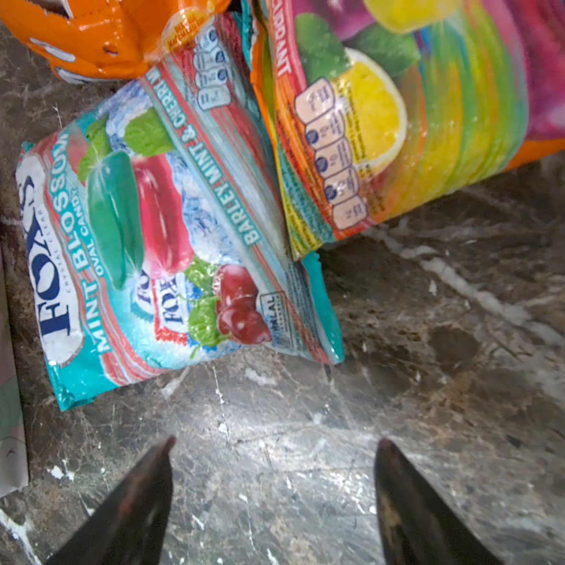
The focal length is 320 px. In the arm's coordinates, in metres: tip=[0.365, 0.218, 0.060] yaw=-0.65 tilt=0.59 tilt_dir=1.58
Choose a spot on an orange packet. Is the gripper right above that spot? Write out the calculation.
Orange packet: at (109, 34)
Spot straight below the gripper: (310, 400)
Gap right in the image ≈ -0.071 m
Gap up in the image ≈ 0.142 m
Image right, in the arm's axes = (cos(yaw), sin(yaw)) = (cos(-0.65), sin(-0.65)) = (0.796, -0.605)
Image up, in the arm's axes = (-sin(yaw), cos(yaw)) = (0.605, 0.796)
Move = gap right · image right + gap up · image up = -0.071 · (0.796, -0.605) + 0.142 · (0.605, 0.796) = (0.029, 0.156) m
Target = tip + move = (0.365, 0.218) + (0.029, 0.156) = (0.394, 0.374) m
Distance to move = √(0.029² + 0.156²) = 0.159 m
Lined up (within 0.02 m)? 0.159 ≥ 0.02, so no
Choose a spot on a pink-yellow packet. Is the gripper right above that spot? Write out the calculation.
Pink-yellow packet: at (432, 107)
Spot straight below the gripper: (310, 400)
Gap right in the image ≈ 0.043 m
Gap up in the image ≈ 0.090 m
Image right, in the arm's axes = (cos(yaw), sin(yaw)) = (cos(-0.65), sin(-0.65)) = (0.796, -0.605)
Image up, in the arm's axes = (-sin(yaw), cos(yaw)) = (0.605, 0.796)
Move = gap right · image right + gap up · image up = 0.043 · (0.796, -0.605) + 0.090 · (0.605, 0.796) = (0.089, 0.046) m
Target = tip + move = (0.365, 0.218) + (0.089, 0.046) = (0.454, 0.264) m
Distance to move = √(0.089² + 0.046²) = 0.100 m
Lined up (within 0.02 m)? 0.100 ≥ 0.02, so no
